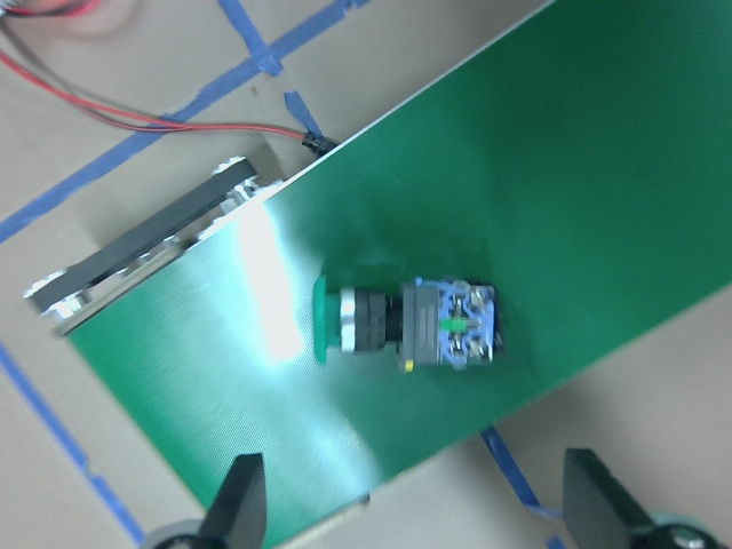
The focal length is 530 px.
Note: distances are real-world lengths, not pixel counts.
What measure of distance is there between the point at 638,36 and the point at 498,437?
0.261 meters

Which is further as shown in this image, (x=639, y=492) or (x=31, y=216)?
(x=639, y=492)

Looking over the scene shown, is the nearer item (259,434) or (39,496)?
(259,434)

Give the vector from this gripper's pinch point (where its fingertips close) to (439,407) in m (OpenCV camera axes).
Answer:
(0.025, 0.013, 0.121)

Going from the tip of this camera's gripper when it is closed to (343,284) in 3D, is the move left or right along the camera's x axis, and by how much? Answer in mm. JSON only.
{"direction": "left", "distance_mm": 26}

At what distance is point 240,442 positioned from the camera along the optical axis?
28.5 cm

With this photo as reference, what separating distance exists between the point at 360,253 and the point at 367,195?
2.9 centimetres

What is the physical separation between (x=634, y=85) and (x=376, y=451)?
8.79 inches

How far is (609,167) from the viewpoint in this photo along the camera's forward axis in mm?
254

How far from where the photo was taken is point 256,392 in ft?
0.920

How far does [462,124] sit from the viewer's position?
25.1 centimetres

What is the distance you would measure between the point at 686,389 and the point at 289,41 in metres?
0.347

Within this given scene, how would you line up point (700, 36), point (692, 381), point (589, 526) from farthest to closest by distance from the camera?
point (692, 381) → point (700, 36) → point (589, 526)

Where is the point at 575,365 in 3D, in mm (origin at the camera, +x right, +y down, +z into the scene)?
(106, 48, 274)

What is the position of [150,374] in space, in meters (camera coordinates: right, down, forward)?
(-0.116, 0.053, 0.279)

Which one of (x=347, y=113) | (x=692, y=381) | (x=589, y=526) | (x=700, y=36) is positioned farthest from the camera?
(x=692, y=381)

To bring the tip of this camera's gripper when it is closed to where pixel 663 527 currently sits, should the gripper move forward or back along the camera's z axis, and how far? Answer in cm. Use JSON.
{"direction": "back", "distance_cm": 5.4}

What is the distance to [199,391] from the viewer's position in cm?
28.0

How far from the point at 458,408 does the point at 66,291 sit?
0.709ft

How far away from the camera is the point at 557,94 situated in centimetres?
24.7

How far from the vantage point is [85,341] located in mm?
275

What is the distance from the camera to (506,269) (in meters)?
0.265

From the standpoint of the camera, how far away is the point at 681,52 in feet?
0.797

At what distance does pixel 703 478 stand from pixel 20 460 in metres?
0.495

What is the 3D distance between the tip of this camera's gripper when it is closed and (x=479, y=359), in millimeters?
109

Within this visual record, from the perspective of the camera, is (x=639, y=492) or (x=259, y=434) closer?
(x=259, y=434)

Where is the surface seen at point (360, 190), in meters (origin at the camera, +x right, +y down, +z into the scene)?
(-0.005, -0.041, 0.259)
